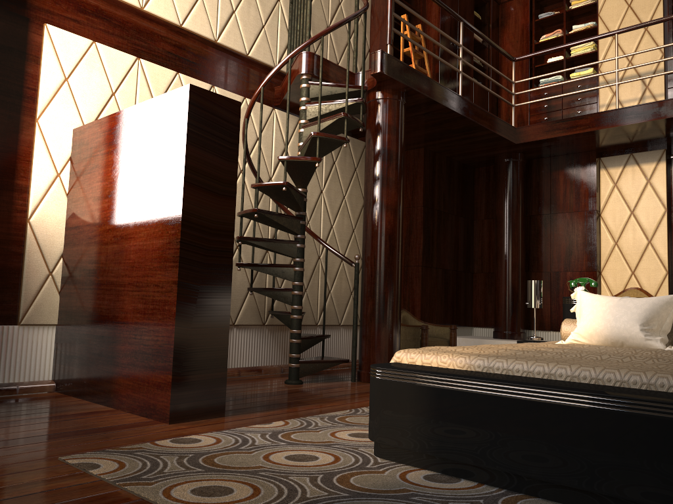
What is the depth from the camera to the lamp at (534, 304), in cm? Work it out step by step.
Edge pixels: (535, 280), (534, 340)
Physical span across the line of sight ≈ 39.7 cm
Span in the image = √((535 − 534)² + (340 − 280)²) = 60 px
Focal length ≈ 580 px
Distance from the camera = focal length × physical span ÷ span in the image = 580 × 39.7 ÷ 60 = 383.8 cm
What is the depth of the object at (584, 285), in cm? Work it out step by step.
Edge pixels: (568, 285), (597, 282)
Physical span across the line of sight ≈ 19.5 cm
Span in the image = √((597 − 568)² + (285 − 282)²) = 29 px
Distance from the camera = focal length × physical span ÷ span in the image = 580 × 19.5 ÷ 29 = 390.0 cm
